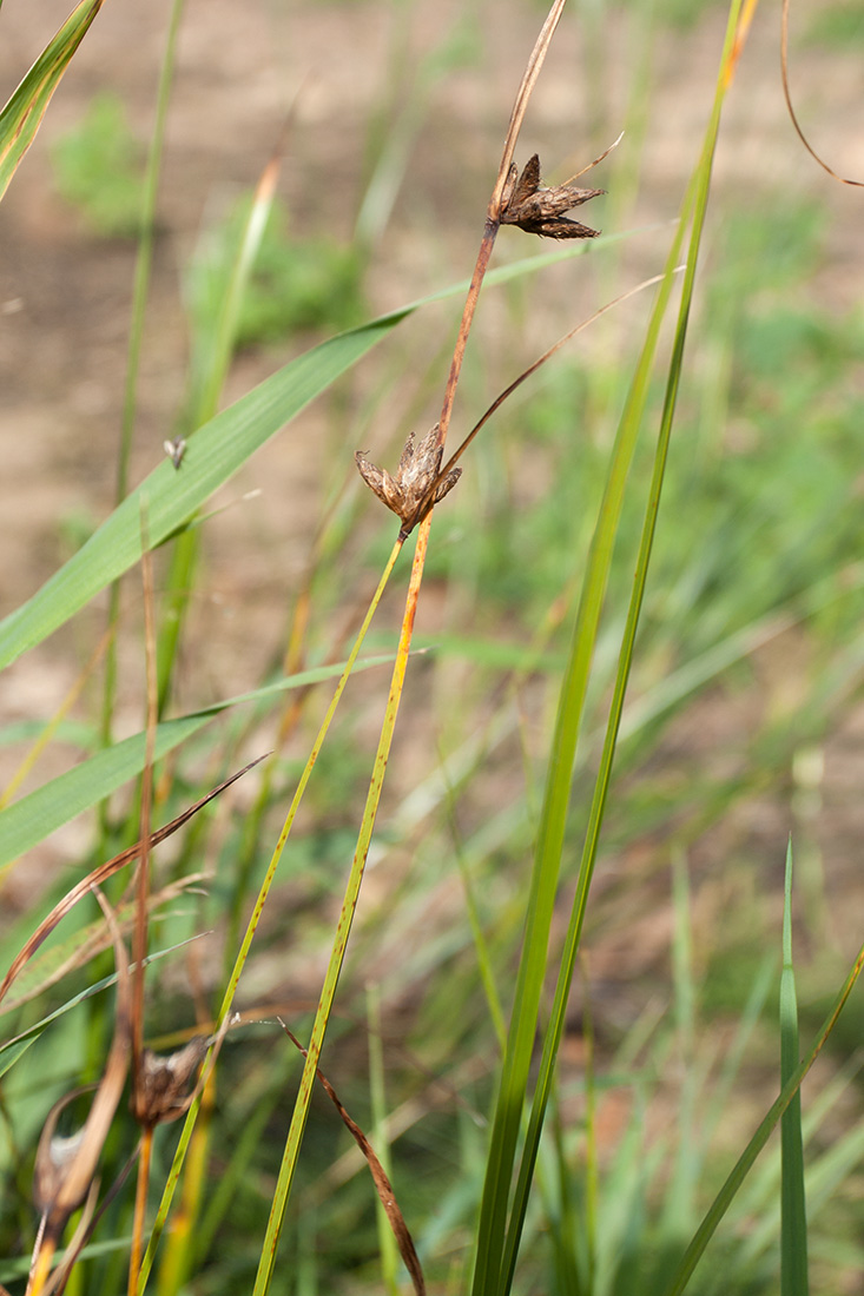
how wide would u say the blade of grass located at (x=205, y=407) is
In millimetres, please. Format: JSON
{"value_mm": 6}
Estimate how far from the lens the blade of grass located at (x=205, y=407) is. In millimetres, please. Format: JSON
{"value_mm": 319}
